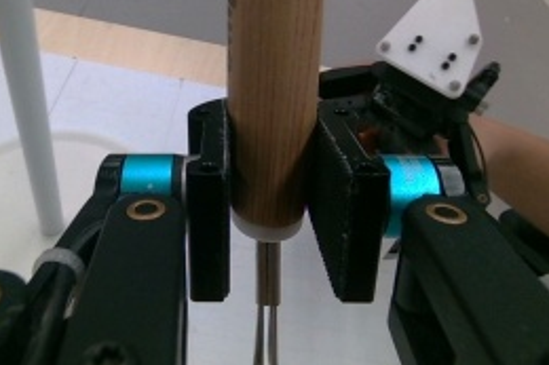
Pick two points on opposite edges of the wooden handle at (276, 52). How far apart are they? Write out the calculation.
Real size ≈ 1.8 cm
Opposite edges: (229, 51), (318, 53)
Size in pixels = √((318 − 229)² + (53 − 51)²) = 89 px
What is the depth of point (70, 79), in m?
0.507
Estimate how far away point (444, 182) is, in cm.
7.9
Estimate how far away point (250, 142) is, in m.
0.096
